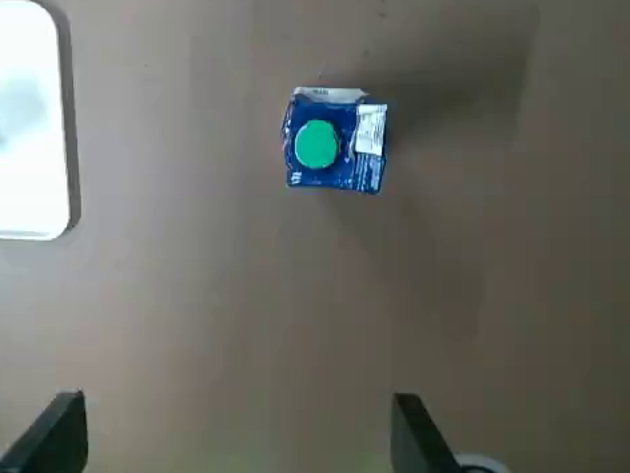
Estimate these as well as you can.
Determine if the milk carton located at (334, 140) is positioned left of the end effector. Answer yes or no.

No.

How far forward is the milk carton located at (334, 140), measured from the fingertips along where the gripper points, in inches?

The milk carton located at (334, 140) is 9.3 inches ahead.

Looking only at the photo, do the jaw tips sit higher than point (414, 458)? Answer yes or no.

Yes.

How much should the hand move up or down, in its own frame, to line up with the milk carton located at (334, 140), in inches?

The gripper's vertical error to the milk carton located at (334, 140), expressed in its own frame, is 3.3 inches up.

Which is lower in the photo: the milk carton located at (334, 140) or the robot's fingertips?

The robot's fingertips are lower in the photo.

